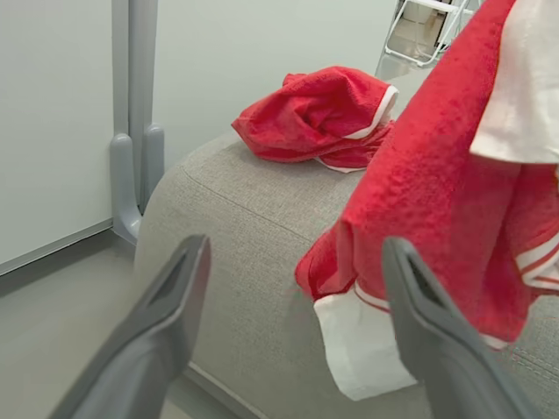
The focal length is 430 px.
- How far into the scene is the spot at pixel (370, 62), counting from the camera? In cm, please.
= 143.5
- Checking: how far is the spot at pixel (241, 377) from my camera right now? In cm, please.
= 45.9
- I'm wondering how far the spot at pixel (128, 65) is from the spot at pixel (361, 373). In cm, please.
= 59.2
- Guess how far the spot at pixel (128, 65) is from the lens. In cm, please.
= 67.8
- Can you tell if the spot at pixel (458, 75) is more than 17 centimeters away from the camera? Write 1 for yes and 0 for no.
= 1
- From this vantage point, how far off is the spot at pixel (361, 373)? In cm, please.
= 29.7
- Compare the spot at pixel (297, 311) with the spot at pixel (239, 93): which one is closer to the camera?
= spot at pixel (297, 311)
